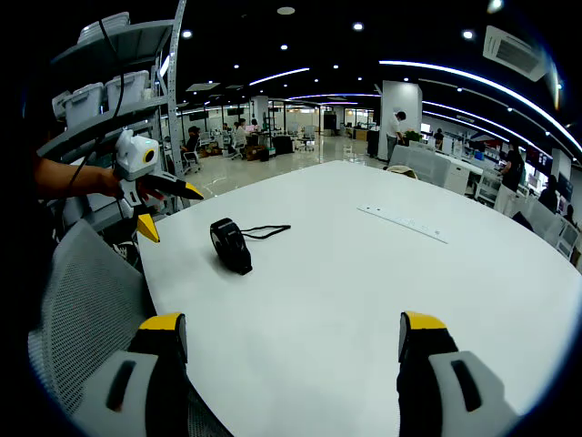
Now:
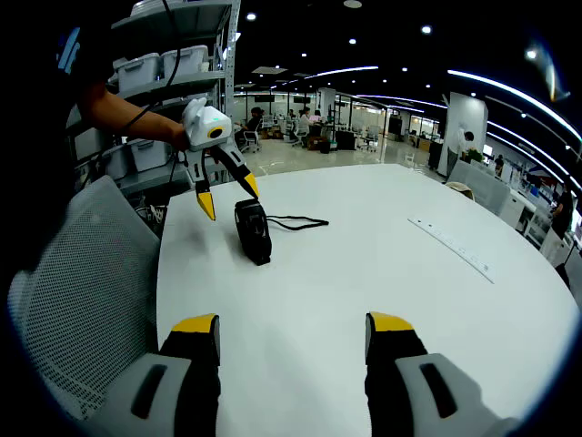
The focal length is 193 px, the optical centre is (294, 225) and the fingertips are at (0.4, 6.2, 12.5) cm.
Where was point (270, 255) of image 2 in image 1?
[251, 264]
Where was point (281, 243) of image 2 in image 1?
[256, 252]
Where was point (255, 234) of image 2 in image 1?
[235, 248]
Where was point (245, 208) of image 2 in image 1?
[222, 228]
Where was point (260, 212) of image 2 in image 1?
[235, 228]
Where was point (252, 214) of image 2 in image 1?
[229, 231]
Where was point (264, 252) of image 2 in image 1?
[245, 262]
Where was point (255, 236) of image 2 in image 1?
[235, 250]
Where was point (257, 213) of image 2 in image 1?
[233, 230]
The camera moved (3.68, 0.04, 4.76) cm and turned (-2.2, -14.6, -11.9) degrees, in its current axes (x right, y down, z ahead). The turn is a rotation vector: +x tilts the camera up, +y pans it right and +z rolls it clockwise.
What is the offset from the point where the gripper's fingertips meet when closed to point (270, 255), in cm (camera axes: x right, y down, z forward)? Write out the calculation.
Same point in image 1: (251, 264)
Lens distortion: too large to triangulate
Estimated depth ≈ 32.4 cm
Right of the camera ≈ -4.0 cm
Down from the camera ≈ 5.2 cm
Offset = (right, down, depth) - fingertips = (-4.0, 5.2, 32.4) - (0.4, 6.2, 12.5) = (-4.4, -1.0, 19.9) cm
Between the fingers? no
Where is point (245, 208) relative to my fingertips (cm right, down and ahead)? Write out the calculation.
Same point in image 1: (222, 228)
Lens distortion: too large to triangulate
Estimated depth ≈ 29.4 cm
Right of the camera = (x - centre x) × depth / focal length = (245 - 294) × 29.4 / 193 = -7.5 cm
Down from the camera = (y - centre y) × depth / focal length = (208 - 225) × 29.4 / 193 = -2.6 cm
Offset = (right, down, depth) - fingertips = (-7.5, -2.6, 29.4) - (0.4, 6.2, 12.5) = (-7.9, -8.8, 16.9) cm
Between the fingers? no
